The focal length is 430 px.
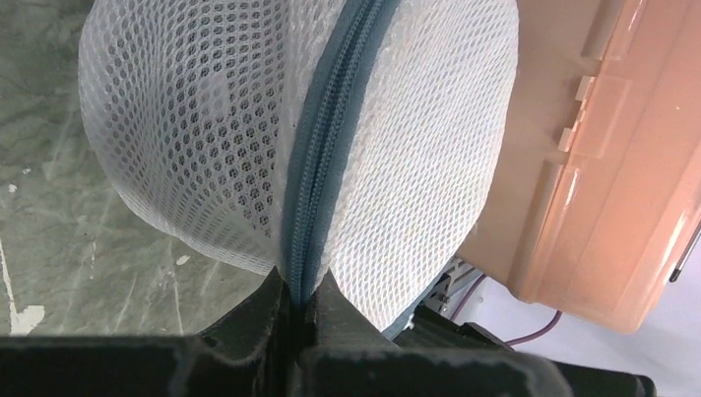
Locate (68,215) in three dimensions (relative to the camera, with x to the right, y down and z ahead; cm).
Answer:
(-12.9, 0.8, 18.5)

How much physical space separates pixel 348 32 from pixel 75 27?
0.129 meters

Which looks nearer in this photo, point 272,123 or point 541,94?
point 272,123

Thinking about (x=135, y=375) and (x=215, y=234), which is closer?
(x=135, y=375)

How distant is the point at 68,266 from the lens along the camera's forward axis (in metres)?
0.192

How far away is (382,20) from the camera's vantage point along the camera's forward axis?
10.2 cm

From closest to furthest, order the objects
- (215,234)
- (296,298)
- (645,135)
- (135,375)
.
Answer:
(135,375) < (296,298) < (215,234) < (645,135)

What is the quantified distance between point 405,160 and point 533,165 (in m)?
0.320

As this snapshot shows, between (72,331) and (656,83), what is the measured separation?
1.499 feet

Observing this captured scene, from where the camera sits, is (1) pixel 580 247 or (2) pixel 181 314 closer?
(2) pixel 181 314

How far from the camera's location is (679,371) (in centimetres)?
59.8

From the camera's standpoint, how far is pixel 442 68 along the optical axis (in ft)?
0.495

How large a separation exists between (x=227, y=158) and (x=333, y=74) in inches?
1.59

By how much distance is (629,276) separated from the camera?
1.359ft

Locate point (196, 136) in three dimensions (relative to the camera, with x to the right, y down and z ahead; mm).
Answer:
(-45, -18, 122)

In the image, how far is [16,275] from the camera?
176 millimetres

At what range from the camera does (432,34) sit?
141 mm

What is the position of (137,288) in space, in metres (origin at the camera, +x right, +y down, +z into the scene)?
(-0.118, 0.049, 0.225)

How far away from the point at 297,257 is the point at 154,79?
0.231 ft

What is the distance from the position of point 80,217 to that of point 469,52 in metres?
0.182

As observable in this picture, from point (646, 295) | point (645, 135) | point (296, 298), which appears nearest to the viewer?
point (296, 298)

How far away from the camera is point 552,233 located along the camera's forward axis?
1.428 ft

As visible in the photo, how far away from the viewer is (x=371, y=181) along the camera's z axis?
0.146 metres
